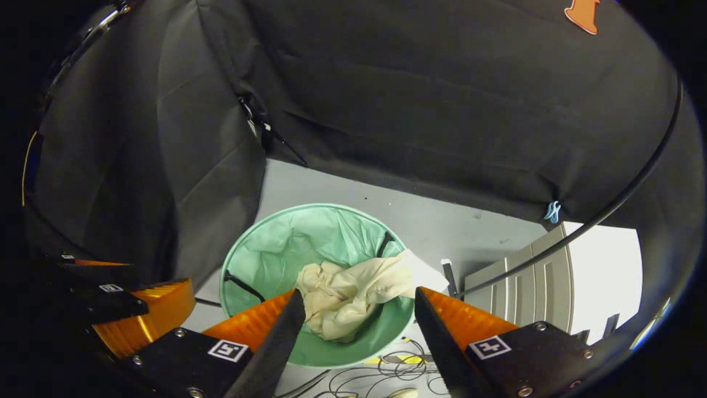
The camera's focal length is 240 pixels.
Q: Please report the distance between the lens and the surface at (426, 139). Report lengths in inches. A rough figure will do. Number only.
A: 30
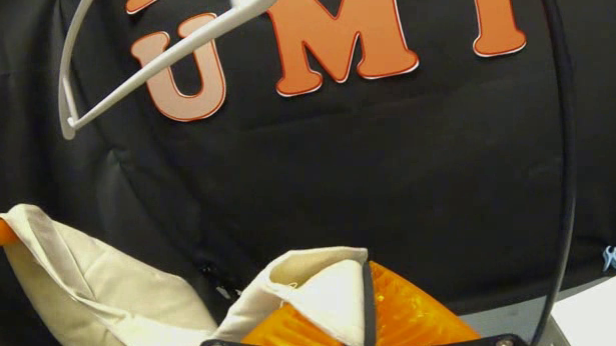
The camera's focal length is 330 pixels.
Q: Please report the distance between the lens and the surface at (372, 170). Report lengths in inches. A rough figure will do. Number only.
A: 34
